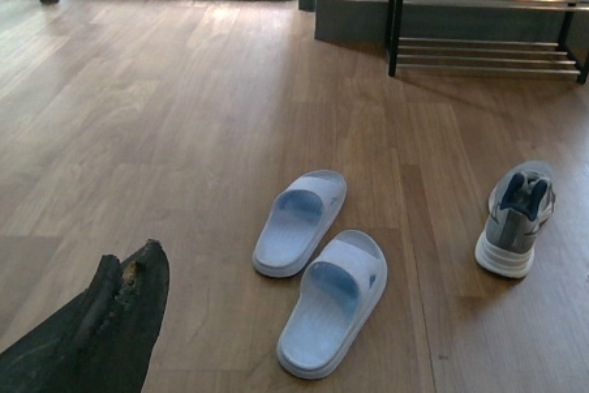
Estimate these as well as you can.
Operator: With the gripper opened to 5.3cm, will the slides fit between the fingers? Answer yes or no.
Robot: no
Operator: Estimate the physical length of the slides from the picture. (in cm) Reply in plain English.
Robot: 21.2cm or so.
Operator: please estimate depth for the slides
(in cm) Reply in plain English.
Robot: The depth is 67.3cm.
